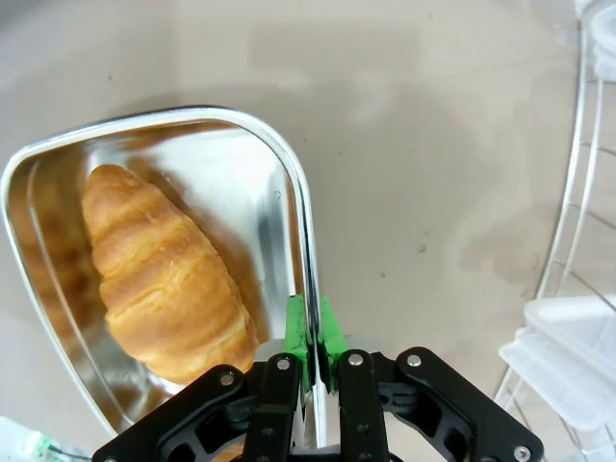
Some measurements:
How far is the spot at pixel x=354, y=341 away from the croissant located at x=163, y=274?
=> 7.4 cm.
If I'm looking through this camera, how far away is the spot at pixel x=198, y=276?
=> 13.0 cm.
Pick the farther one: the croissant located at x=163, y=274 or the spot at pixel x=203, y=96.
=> The spot at pixel x=203, y=96.
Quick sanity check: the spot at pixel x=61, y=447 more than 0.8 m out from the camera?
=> No.
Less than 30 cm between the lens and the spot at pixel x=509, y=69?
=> Yes.
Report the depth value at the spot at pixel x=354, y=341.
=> 11.9 cm.
